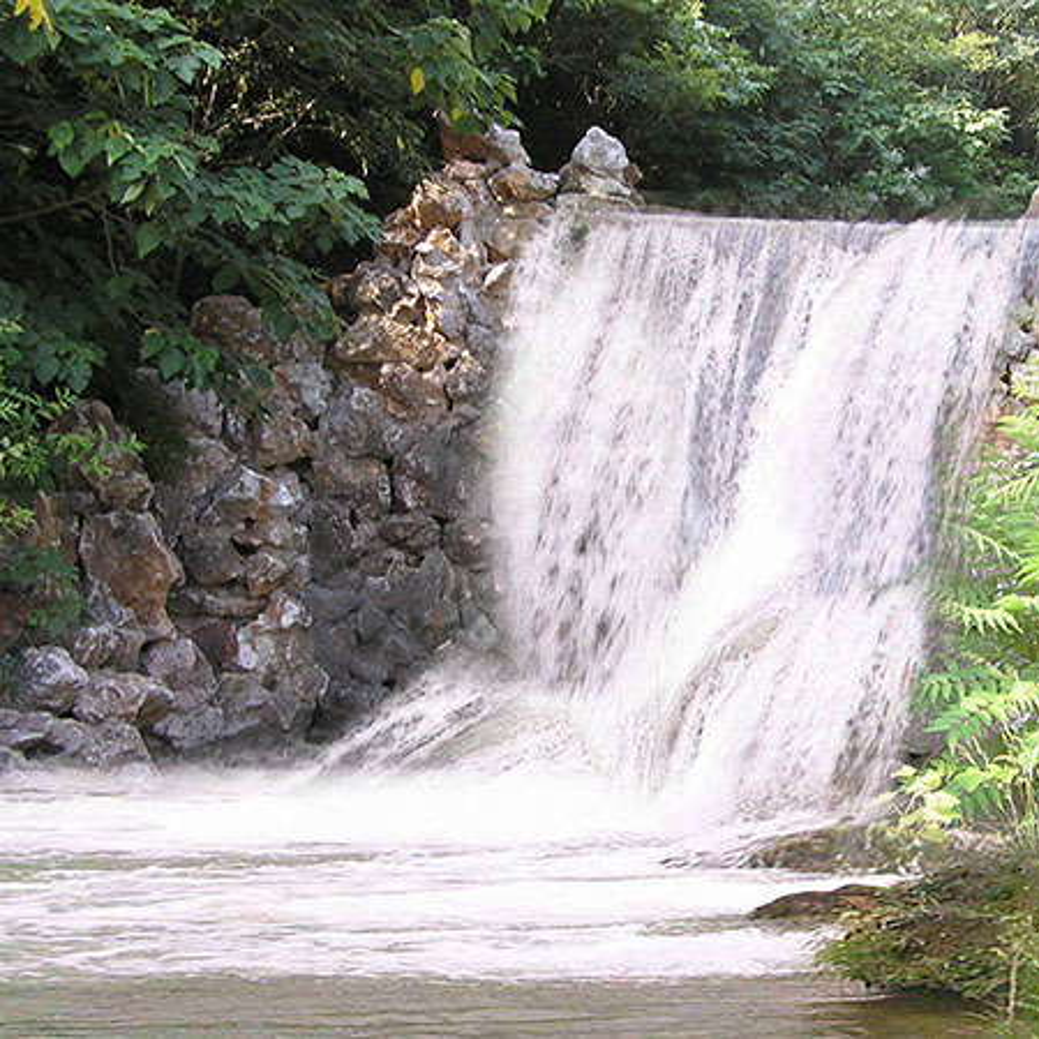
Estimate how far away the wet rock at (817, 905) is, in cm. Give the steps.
Edges: (749, 915), (883, 895)
True size: about 37.3 cm
Size in the image = sqrt((883 - 749)^2 + (915 - 895)^2) = 135 px
Focal length: about 1560 px
Depth = focal length * true size / size in the image = 1560 * 37.3 / 135 = 431.0 cm
